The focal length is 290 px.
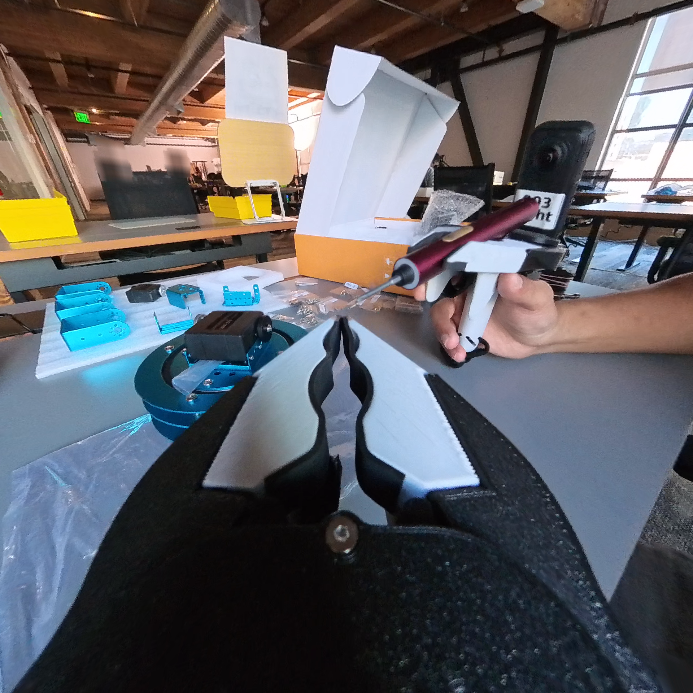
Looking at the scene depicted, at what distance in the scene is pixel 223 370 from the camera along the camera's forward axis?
7.48 inches

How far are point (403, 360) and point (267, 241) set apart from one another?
141.4 cm

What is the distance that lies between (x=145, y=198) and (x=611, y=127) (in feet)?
20.773

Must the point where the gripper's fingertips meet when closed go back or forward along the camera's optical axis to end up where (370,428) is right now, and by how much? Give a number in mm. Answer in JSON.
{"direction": "back", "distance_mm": 76}

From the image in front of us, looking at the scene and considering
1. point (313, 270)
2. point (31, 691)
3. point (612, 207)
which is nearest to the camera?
point (31, 691)

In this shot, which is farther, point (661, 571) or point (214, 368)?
point (661, 571)

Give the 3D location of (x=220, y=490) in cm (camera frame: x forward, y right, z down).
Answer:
(6.3, -2.7, 3.1)

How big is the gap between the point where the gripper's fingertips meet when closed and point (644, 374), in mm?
349

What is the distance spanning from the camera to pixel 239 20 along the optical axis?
327.3 centimetres

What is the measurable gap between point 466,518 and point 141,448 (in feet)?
0.844

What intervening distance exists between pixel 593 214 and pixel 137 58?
23.815 feet

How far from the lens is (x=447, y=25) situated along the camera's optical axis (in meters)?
4.496

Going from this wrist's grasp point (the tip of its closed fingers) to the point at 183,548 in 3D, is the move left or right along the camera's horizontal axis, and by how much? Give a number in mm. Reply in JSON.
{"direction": "left", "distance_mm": 30}

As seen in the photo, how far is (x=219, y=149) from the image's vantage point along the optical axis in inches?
44.47

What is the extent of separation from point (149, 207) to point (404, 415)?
2190 millimetres

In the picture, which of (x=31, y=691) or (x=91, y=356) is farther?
(x=91, y=356)

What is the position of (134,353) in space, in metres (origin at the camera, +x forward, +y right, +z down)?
(0.359, -0.261, 0.009)

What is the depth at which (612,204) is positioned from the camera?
215.5 cm

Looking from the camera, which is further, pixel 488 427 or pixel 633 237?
pixel 633 237

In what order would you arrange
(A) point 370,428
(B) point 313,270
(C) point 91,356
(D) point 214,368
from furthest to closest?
(B) point 313,270 > (C) point 91,356 > (D) point 214,368 > (A) point 370,428

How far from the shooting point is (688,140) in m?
3.922

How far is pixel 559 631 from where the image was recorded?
4.1 cm

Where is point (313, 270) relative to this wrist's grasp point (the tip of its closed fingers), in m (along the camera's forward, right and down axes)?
(0.456, -0.070, -0.144)

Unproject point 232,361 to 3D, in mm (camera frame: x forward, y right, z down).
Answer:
(194, -76, 10)

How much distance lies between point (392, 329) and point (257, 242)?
114.8 cm

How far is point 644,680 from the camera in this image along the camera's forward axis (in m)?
0.041

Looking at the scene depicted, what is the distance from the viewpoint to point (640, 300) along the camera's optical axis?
0.990ft
